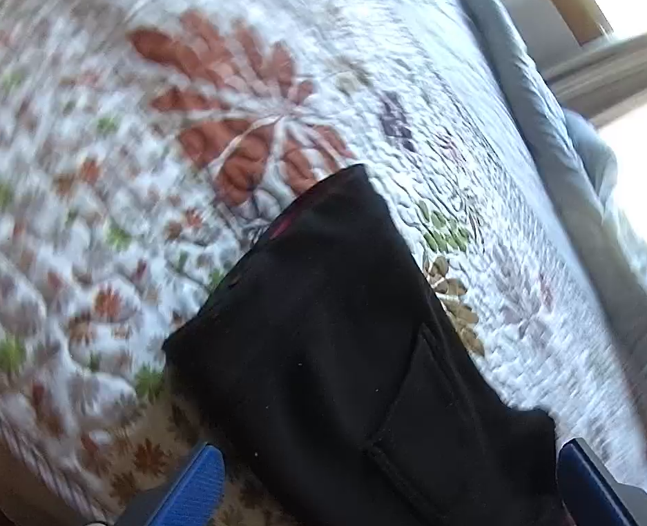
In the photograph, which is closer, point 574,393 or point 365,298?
point 365,298

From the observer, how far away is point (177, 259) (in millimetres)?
192

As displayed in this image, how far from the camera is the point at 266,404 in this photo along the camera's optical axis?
0.517ft

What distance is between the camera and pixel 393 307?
0.236m

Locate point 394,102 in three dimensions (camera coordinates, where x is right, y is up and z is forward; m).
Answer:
(0.074, 0.182, 0.449)

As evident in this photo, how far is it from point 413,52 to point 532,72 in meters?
0.745

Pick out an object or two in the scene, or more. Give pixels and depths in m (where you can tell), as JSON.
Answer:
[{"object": "pants", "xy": [363, 378], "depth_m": 0.207}, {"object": "grey duvet", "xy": [598, 185]}]

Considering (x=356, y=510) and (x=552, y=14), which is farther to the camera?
(x=552, y=14)

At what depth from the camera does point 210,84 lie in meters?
0.246

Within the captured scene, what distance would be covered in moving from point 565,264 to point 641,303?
0.315 meters

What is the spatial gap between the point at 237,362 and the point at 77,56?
0.612 feet

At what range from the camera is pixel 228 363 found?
0.155 m

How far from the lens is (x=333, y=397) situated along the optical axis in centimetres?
18.2

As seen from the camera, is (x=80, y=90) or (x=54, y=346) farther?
(x=80, y=90)

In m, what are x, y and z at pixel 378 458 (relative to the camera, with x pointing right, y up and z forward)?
(0.025, -0.094, 0.189)

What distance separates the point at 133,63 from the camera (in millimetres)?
208

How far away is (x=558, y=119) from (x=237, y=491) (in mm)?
1435

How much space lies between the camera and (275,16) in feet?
1.101
